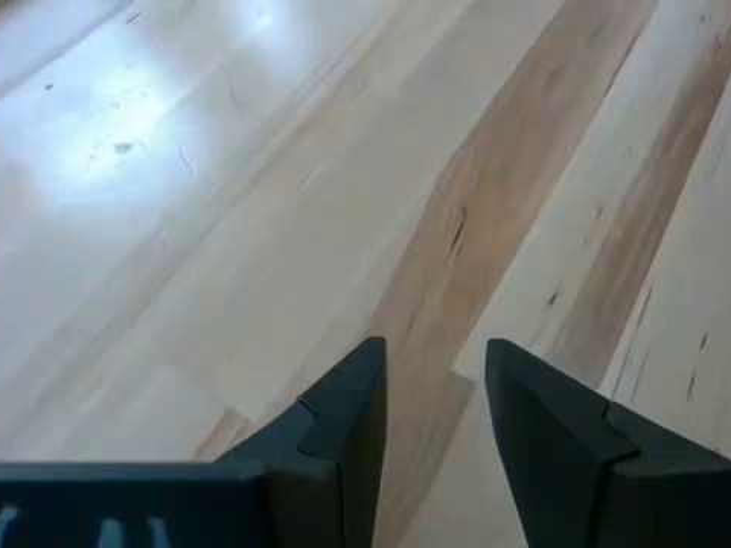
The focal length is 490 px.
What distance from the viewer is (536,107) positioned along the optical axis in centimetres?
21.5

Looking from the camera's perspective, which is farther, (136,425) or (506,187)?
(506,187)

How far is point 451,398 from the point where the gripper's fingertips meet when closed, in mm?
52

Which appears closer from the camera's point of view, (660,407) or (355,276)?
(660,407)

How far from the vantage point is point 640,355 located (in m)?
0.154

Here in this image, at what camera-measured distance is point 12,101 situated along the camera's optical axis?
26.1cm

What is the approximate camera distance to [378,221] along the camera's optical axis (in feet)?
0.638

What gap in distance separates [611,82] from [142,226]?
0.705 ft

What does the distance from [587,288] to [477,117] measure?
9.3 cm

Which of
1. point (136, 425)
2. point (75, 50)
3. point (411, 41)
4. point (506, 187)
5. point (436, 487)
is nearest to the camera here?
point (436, 487)

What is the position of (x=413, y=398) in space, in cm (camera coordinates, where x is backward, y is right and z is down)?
(-15.7, 1.6, 4.0)

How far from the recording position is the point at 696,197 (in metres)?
0.181

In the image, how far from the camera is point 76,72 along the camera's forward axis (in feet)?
0.877

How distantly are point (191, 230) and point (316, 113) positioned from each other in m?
0.078

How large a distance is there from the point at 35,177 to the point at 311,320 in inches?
6.02

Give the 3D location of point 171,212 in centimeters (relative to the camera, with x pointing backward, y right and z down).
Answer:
(-21.0, -8.0, -2.6)

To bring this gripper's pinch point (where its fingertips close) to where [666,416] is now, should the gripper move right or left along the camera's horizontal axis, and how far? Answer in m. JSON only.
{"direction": "right", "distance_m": 0.074}

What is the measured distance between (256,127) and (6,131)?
0.411 ft

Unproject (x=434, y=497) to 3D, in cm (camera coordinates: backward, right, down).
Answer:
(-14.2, 2.0, 6.5)

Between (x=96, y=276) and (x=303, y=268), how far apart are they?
8.2cm

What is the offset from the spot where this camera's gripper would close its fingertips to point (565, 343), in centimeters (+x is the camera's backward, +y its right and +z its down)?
(-5.1, 4.9, 0.3)

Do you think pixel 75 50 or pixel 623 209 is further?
pixel 75 50

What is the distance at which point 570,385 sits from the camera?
0.257 ft

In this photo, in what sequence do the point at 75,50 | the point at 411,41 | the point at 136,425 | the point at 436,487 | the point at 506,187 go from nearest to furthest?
the point at 436,487 < the point at 136,425 < the point at 506,187 < the point at 411,41 < the point at 75,50

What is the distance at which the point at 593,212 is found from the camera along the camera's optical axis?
0.184 metres

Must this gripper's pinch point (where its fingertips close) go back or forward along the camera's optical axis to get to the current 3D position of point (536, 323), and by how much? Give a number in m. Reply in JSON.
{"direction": "forward", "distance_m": 0.056}

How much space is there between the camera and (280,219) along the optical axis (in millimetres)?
201
